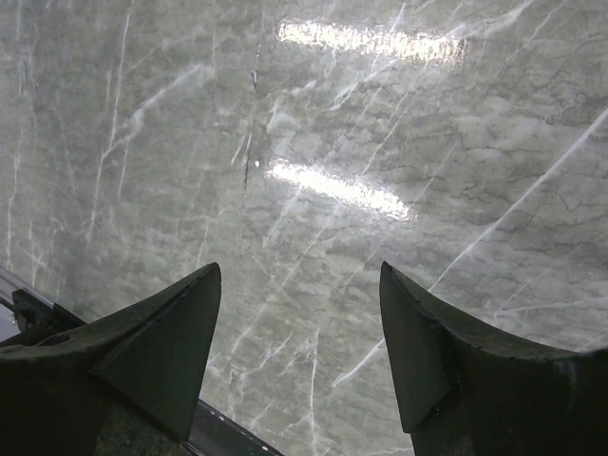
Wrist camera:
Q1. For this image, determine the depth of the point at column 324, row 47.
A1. approx. 21.3 centimetres

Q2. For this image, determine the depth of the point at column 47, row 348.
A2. approx. 6.8 centimetres

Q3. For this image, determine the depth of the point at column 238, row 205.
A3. approx. 27.7 centimetres

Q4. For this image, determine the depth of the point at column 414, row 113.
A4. approx. 19.9 centimetres

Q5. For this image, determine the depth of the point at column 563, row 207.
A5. approx. 17.9 centimetres

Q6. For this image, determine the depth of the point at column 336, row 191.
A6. approx. 23.5 centimetres

